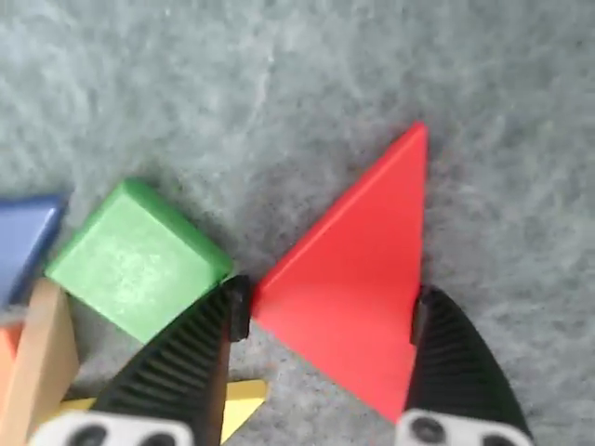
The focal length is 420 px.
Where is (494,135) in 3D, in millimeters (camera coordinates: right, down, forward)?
(46, -22, 104)

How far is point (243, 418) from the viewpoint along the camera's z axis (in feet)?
0.421

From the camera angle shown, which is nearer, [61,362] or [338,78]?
[338,78]

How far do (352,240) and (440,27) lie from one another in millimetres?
53

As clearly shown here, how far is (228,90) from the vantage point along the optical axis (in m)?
0.101

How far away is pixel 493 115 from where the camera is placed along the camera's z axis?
102 millimetres

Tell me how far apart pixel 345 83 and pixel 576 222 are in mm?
71

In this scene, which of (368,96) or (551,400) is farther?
(551,400)

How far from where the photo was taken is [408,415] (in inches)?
2.98

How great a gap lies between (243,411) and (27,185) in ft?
0.289

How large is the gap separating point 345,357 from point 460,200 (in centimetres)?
5.4

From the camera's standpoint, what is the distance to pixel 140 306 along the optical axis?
11.4 cm

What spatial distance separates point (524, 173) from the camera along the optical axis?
10.7 centimetres

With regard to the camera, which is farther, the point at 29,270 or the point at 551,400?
the point at 551,400

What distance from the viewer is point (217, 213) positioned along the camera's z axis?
0.372 ft

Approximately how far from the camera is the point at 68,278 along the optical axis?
4.35 inches

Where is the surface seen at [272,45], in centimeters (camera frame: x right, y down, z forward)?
(-0.8, -4.1, 9.7)

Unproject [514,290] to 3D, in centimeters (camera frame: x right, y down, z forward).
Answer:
(5.9, 1.9, 11.9)

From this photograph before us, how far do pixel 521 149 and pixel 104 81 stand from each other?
0.338 ft

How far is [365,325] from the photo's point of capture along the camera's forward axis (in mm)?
116

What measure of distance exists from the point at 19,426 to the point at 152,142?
81 millimetres
